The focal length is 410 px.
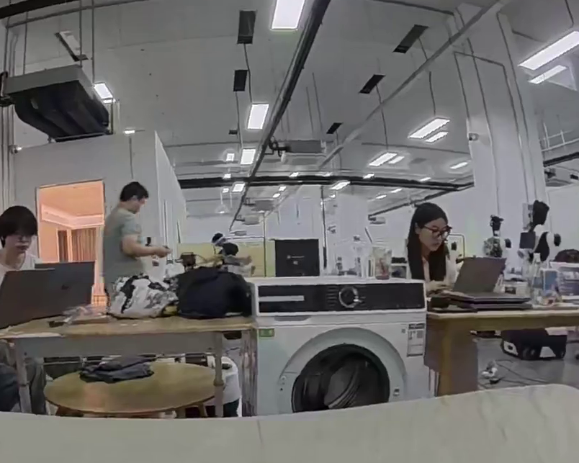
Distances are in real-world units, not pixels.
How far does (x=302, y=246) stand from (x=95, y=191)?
3.873 metres

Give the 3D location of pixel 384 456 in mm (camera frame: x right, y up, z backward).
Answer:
(184, -365, -631)

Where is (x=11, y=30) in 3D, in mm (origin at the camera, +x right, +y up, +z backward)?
(-3812, 3380, -4907)

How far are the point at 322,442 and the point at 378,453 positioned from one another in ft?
0.362

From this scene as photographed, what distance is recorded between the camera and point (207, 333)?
4.137 ft

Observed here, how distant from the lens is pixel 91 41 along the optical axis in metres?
5.885

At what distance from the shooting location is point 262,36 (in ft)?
23.046

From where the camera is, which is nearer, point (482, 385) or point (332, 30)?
point (482, 385)

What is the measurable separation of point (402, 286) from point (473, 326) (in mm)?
302

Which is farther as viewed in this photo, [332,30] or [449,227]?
[332,30]

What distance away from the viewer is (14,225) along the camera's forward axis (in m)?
1.699

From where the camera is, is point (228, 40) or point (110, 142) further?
point (228, 40)

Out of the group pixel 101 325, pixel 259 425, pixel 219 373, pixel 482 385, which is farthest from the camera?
pixel 482 385

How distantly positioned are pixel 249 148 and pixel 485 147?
438.0cm

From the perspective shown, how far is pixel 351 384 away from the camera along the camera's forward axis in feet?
4.421

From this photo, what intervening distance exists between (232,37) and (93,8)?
2.520 m

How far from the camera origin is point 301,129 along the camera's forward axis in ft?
28.499

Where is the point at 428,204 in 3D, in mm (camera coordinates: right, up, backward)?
(756, 166, -2209)

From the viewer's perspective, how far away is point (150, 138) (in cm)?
606.6

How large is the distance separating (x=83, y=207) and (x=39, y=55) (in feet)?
8.943

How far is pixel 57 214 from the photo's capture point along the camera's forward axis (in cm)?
580.3

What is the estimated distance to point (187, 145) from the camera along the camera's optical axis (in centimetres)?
790.0

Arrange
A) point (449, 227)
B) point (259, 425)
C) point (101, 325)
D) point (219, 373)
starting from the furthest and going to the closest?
point (449, 227) > point (219, 373) > point (101, 325) > point (259, 425)
